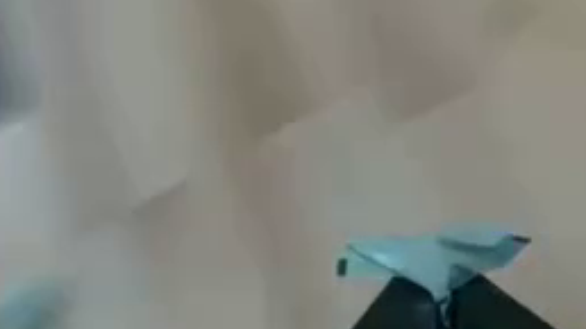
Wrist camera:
the spot at pixel column 221, row 262 depth value = 25.8 cm
the spot at pixel column 298, row 80 ↔ the spot at pixel column 300, row 60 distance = 0.8 cm
farther from camera (the spot at pixel column 225, row 94 vs the spot at pixel column 26, row 85) = the spot at pixel column 26, row 85
distance from camera to the spot at pixel column 300, row 60 = 26.1 cm
dist the spot at pixel column 130, row 200 to the spot at pixel column 221, row 262 = 4.7 cm
the spot at pixel column 130, row 200 distance from viewpoint = 28.2 cm
